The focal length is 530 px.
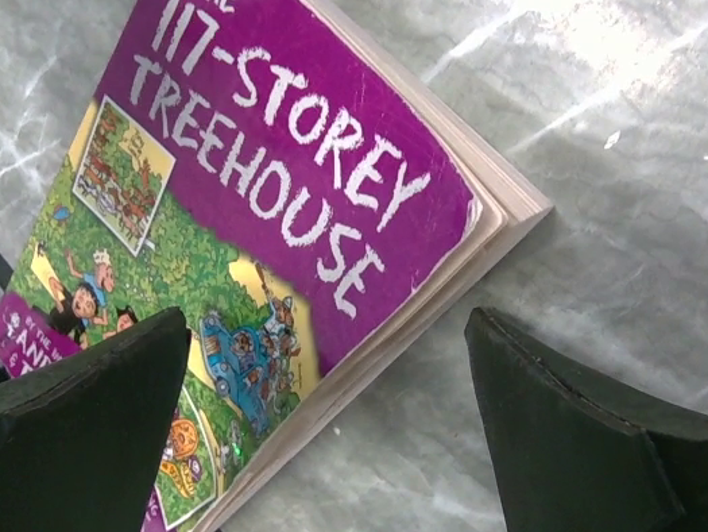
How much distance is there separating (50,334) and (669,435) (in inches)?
8.29

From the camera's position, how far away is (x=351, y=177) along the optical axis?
123 mm

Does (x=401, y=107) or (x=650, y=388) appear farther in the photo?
(x=650, y=388)

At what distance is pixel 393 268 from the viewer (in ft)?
0.392

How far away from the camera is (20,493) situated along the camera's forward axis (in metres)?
0.074

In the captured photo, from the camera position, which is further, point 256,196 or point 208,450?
point 208,450

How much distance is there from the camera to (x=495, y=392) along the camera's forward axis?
0.403ft

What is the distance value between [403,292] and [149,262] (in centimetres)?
9.1

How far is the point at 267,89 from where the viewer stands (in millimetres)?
133

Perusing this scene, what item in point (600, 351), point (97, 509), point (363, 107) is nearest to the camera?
point (97, 509)

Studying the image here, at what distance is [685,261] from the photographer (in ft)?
0.414

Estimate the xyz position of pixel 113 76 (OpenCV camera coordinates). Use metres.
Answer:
(-0.076, -0.060, 0.163)

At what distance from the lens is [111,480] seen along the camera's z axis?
0.333 feet

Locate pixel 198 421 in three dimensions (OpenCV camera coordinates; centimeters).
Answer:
(-4.8, 4.8, 16.5)

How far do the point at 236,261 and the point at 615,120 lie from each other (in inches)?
4.06

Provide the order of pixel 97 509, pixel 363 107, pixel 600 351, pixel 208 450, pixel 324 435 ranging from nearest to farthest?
pixel 97 509 → pixel 363 107 → pixel 600 351 → pixel 208 450 → pixel 324 435

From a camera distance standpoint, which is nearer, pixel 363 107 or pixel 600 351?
pixel 363 107

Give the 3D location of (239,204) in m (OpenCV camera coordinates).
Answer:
(-0.031, -0.017, 0.144)

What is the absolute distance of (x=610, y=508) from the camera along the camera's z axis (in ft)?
0.229

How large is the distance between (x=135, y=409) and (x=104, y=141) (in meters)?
0.098

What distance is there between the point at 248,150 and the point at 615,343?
108 millimetres

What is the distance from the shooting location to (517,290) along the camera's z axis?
14.6 centimetres

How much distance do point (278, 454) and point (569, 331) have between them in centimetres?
9.4
